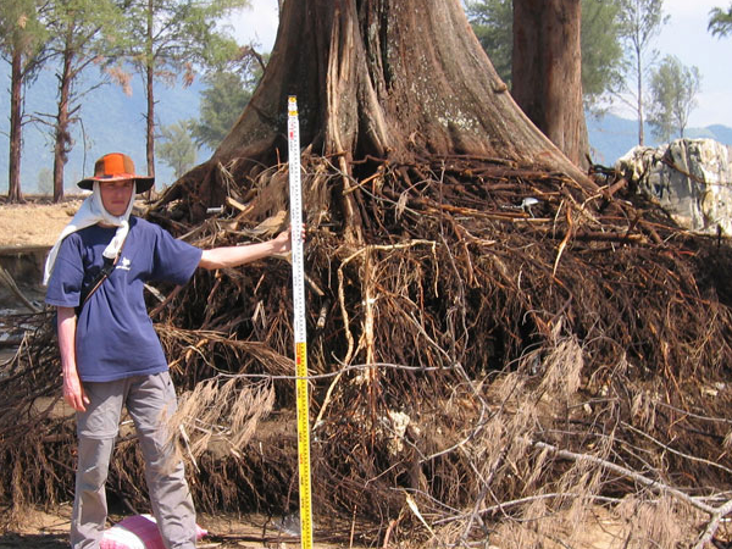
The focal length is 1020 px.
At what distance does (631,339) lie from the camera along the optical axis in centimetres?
585

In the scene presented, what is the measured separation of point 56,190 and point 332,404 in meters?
31.2

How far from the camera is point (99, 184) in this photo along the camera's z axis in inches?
170

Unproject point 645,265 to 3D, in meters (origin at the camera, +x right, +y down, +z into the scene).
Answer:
(1.70, -0.05, 6.26)

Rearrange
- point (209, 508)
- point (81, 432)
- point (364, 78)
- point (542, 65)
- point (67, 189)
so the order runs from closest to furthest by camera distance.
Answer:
point (81, 432) < point (209, 508) < point (364, 78) < point (542, 65) < point (67, 189)

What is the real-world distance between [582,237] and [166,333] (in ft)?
8.58

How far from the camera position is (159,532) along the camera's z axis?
4583mm

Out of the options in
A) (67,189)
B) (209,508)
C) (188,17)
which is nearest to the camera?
(209,508)

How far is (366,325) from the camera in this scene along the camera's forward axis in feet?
17.4

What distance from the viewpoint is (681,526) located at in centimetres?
361

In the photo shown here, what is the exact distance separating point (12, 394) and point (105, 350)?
168 cm

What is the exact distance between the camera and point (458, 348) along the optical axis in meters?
5.61

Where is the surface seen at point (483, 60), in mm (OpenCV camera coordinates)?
(849, -1547, 7445)

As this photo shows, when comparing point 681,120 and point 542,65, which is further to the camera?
point 681,120

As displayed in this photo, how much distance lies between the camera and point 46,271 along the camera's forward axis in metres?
4.36

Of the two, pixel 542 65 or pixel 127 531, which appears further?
pixel 542 65

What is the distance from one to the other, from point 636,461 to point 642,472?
23.3 inches

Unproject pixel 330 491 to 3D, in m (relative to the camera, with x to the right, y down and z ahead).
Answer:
(-0.18, 1.05, 4.93)

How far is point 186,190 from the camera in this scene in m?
6.94

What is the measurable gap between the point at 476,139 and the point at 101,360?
11.5 ft

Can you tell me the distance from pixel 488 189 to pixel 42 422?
3.06 meters

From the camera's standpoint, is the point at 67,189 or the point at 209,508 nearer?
the point at 209,508

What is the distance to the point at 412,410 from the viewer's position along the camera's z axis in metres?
5.12
